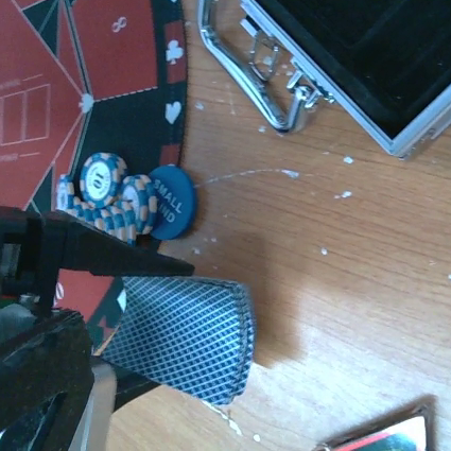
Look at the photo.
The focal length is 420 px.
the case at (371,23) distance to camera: 20.6 cm.
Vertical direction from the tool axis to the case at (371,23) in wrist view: Up.
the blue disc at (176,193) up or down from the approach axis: Down.
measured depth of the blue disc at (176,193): 26.3 cm.
